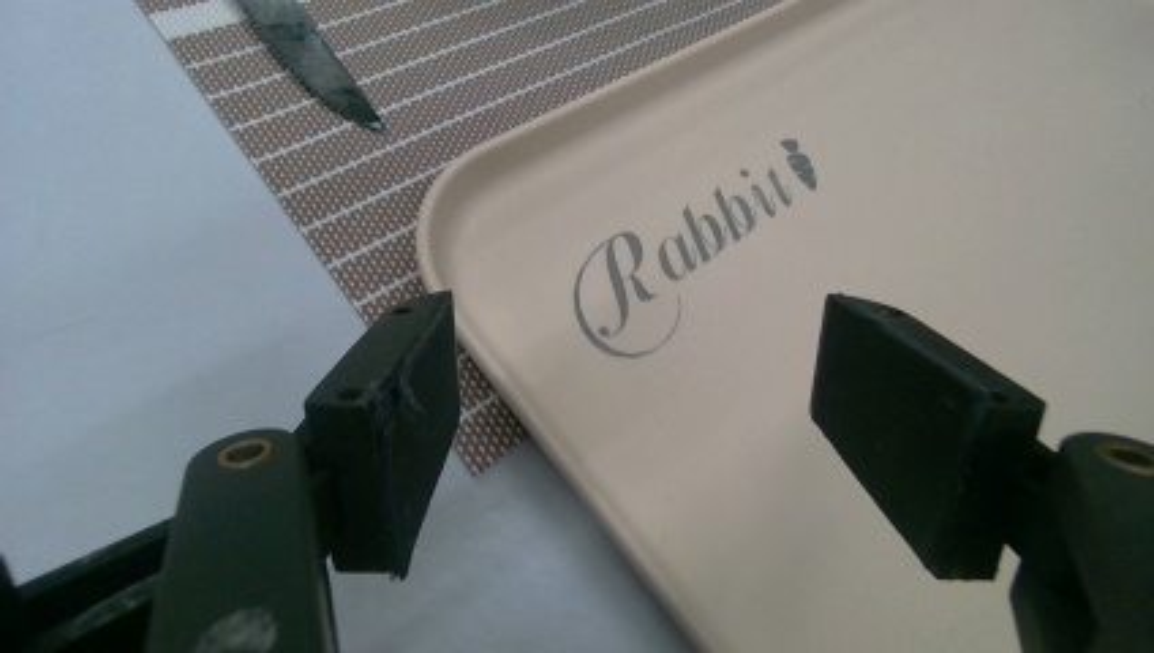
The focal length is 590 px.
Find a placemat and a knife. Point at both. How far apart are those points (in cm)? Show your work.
Placemat: at (466, 66), depth ≈ 18.6 cm
Knife: at (289, 31), depth ≈ 17.8 cm
Offset across the image ≈ 5.3 cm
Depth offset = 18.6 - 17.8 = 0.8 cm
Total distance = sqrt(offset across the image^2 + depth offset^2) = sqrt(5.3^2 + 0.8^2) = 5.4 cm
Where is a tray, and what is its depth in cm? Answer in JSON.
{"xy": [902, 142], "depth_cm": 20.4}
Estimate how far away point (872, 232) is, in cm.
18.4
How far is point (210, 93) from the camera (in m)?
0.164
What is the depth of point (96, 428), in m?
0.123
